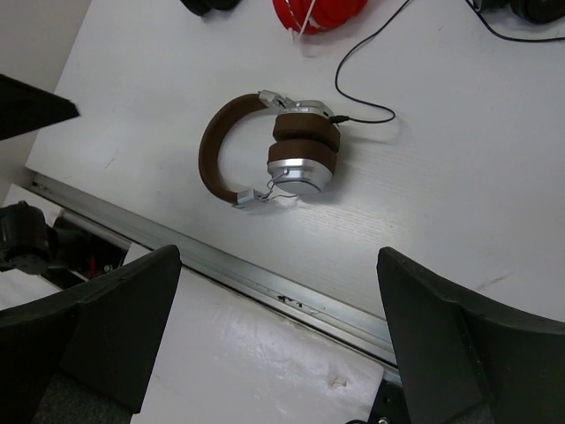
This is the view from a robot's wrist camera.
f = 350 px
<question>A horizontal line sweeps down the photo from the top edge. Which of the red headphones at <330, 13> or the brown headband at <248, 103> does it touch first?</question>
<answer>The red headphones.</answer>
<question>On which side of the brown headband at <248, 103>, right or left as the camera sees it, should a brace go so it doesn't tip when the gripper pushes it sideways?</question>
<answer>Left.</answer>
